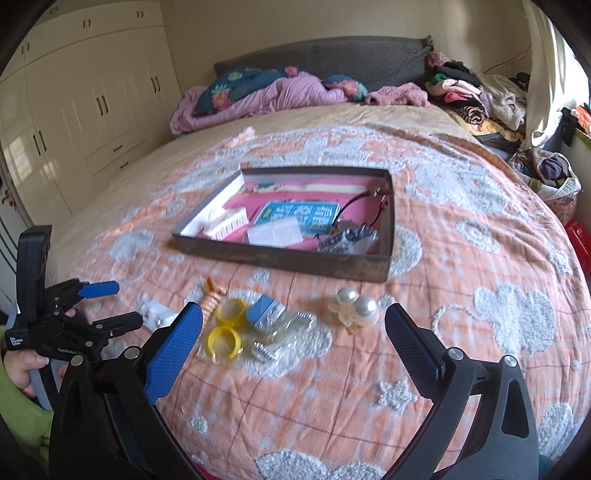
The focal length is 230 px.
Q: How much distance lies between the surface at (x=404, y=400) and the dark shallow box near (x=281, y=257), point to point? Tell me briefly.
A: About 0.195 metres.
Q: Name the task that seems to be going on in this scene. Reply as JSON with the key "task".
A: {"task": "sorting small items into an open tray"}
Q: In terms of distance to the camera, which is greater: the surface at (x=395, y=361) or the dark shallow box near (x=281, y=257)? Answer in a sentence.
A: The dark shallow box near (x=281, y=257) is the more distant one.
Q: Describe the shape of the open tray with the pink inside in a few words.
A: Rectangular and shallow
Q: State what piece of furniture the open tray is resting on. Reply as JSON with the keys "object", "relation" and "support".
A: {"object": "open tray", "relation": "on", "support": "bed"}
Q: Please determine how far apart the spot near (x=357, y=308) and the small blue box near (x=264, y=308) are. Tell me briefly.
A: Just about 0.083 metres.
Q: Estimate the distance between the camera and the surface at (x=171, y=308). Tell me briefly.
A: Looks like 0.255 metres.
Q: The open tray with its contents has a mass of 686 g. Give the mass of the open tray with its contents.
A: 686 g
